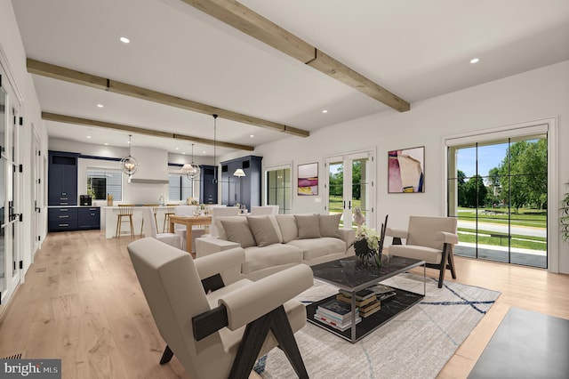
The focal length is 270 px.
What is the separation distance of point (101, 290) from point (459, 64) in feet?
17.6

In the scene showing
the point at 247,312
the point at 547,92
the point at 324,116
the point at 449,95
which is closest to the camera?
the point at 247,312

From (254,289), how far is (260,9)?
2.61m

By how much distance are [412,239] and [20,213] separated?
505 cm

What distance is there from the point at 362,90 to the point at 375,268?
287 centimetres

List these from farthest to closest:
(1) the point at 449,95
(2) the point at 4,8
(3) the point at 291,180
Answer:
(3) the point at 291,180, (1) the point at 449,95, (2) the point at 4,8

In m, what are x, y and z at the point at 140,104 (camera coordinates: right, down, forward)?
(-2.81, -1.65, 5.35)

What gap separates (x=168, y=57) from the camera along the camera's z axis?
11.7ft

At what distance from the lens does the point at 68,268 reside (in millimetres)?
4137

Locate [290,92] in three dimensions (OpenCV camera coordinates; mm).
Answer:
(102, -1695, 4824)

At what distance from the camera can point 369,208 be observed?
6.00 m

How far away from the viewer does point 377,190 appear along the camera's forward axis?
5.87 metres

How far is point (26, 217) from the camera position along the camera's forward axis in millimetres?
3797

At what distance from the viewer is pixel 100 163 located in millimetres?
9312

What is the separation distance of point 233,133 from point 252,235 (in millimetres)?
5033

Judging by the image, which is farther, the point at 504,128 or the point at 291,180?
the point at 291,180

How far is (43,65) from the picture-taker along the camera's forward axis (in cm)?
368

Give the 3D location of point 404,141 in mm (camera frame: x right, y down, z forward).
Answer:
(2360, -939, 5418)

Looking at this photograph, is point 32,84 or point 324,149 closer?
point 32,84

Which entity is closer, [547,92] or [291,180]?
[547,92]

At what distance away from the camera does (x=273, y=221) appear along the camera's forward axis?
12.4 feet

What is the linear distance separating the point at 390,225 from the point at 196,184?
851 cm

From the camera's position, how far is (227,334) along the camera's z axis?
1.34m
